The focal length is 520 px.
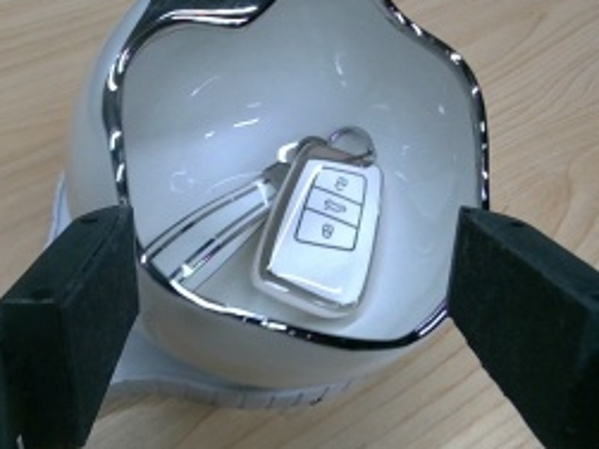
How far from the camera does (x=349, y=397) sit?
0.845 feet

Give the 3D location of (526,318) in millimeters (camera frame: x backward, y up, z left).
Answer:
(-86, -15, -35)

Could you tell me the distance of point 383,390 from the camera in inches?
10.37

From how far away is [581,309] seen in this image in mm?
74

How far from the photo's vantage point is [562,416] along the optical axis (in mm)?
79

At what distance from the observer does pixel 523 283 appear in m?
0.087

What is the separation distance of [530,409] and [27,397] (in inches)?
2.98

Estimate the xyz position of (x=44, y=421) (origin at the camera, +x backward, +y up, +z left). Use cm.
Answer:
(-7.0, -2.8, 3.6)

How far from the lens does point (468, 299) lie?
105mm

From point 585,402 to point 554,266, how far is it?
0.065 ft

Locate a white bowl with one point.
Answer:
(239, 106)

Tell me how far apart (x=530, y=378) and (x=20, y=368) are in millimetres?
76

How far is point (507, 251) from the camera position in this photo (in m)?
0.091

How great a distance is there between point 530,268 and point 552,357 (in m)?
0.013

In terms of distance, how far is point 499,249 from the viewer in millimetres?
93

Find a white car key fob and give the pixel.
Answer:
[323,235]
